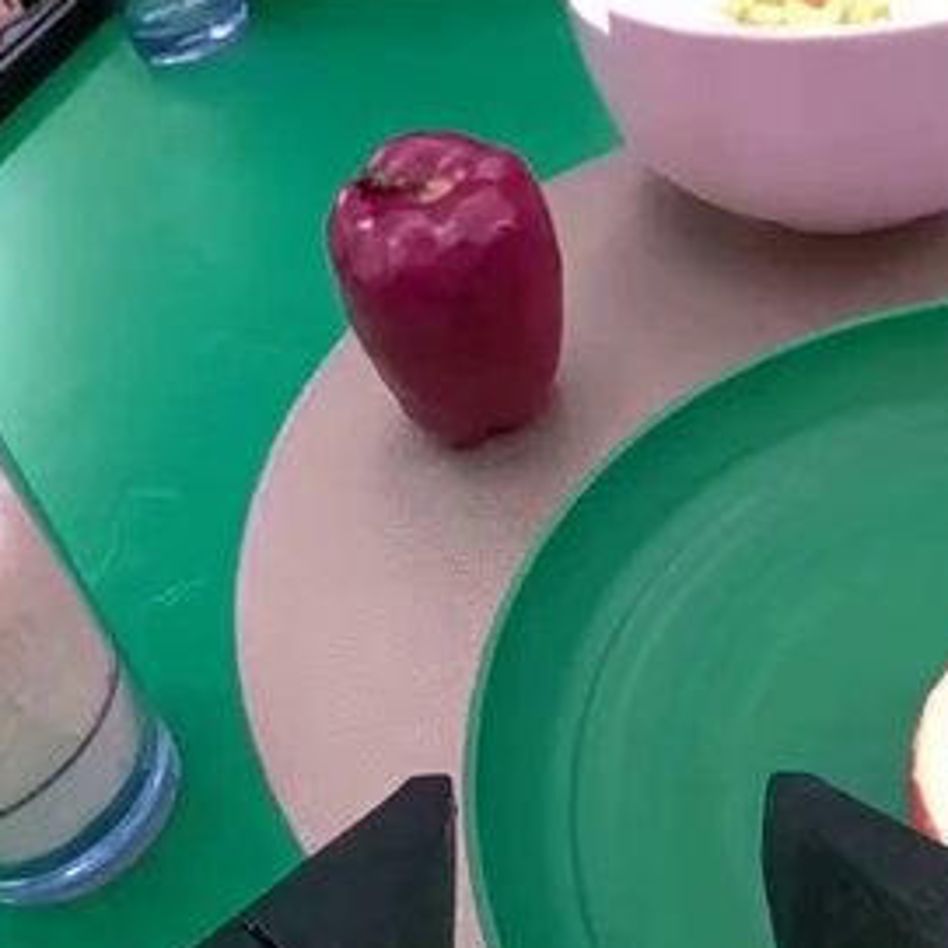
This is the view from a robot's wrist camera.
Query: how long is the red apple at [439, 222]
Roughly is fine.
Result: 8 cm.
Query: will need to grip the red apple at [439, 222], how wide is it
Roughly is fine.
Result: 6 cm.
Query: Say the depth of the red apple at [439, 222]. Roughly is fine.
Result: 29 cm.
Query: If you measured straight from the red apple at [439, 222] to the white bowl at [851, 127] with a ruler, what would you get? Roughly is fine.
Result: 11 cm.
